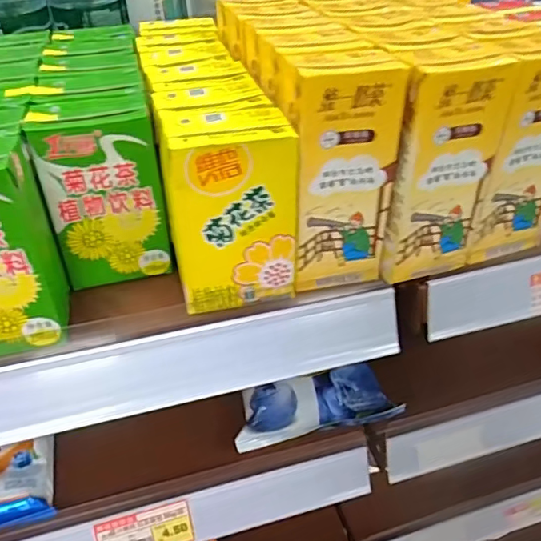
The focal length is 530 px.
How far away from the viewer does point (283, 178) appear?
27.4cm

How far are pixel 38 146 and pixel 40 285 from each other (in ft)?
0.244

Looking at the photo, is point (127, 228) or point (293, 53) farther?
point (127, 228)

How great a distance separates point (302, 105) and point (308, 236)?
76 mm

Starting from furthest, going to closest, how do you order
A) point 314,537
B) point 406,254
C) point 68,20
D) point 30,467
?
point 314,537, point 68,20, point 30,467, point 406,254

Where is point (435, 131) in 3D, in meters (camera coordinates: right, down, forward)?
(0.086, -0.073, 0.274)

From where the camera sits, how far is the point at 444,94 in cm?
26.3

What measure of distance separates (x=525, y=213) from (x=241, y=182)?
0.624ft

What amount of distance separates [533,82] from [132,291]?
0.268 meters

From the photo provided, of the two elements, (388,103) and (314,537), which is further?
(314,537)

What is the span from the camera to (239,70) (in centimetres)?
33.8

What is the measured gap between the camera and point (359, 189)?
29.4cm

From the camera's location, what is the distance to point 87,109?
297 millimetres

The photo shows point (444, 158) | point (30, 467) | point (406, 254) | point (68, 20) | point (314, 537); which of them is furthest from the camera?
point (314, 537)

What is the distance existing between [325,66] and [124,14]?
30.1cm

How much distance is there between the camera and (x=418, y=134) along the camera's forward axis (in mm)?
274

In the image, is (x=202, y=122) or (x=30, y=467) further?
(x=30, y=467)

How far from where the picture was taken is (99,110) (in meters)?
0.296

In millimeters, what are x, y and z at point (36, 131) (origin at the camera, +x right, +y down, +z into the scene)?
(-124, -73, 277)

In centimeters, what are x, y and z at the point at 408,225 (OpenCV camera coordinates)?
(8.0, -2.6, 30.5)

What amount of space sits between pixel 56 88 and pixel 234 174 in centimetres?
14.2

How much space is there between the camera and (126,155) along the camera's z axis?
0.294 m

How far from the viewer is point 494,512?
0.622 m
